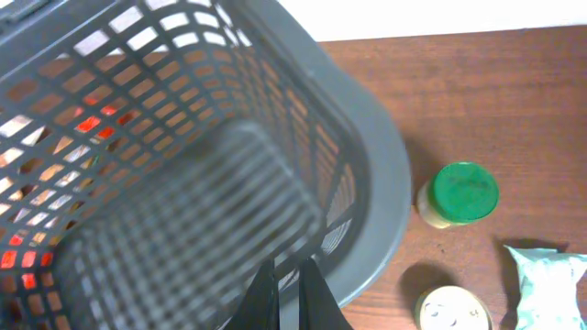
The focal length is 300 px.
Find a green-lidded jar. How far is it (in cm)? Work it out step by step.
Location: (459, 192)
Opposite edges: (443, 169), (470, 223)
Span in the image = sqrt((470 - 443)**2 + (223 - 169)**2) = 60 px
True span ~ 6.3 cm
Distance from the camera = focal length * true span / span in the image = 300 * 6.3 / 60 = 31.5 cm
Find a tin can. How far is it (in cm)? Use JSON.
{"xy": [449, 312], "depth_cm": 33.4}
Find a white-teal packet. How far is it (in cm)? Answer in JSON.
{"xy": [550, 284], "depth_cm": 32.8}
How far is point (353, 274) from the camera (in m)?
0.13
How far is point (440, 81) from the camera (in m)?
0.46
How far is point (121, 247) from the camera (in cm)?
42.1
